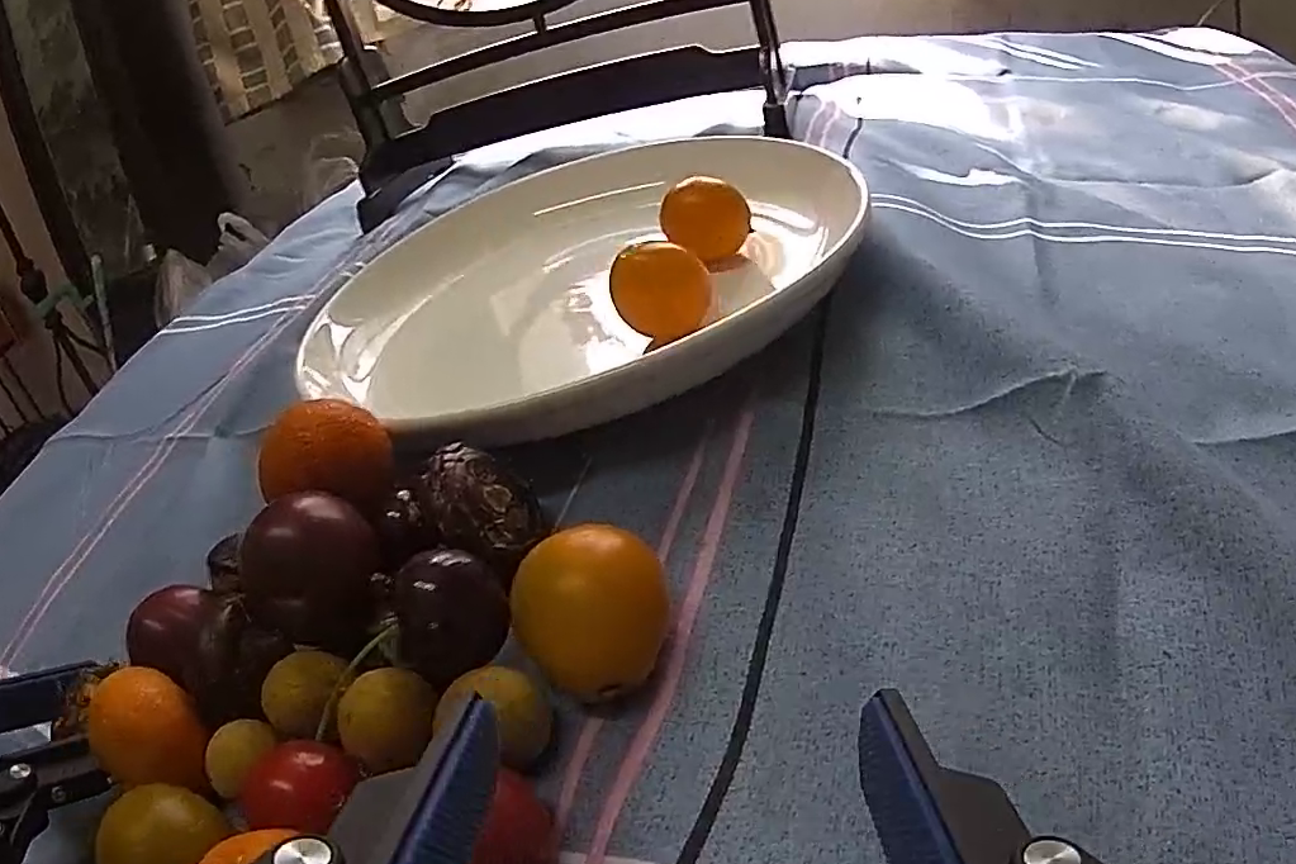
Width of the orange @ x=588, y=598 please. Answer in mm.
35
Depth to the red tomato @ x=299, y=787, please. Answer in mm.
150
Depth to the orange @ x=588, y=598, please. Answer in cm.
16.6
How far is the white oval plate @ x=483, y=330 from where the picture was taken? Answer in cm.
34.3
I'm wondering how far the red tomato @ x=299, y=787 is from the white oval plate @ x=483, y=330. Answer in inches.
9.5
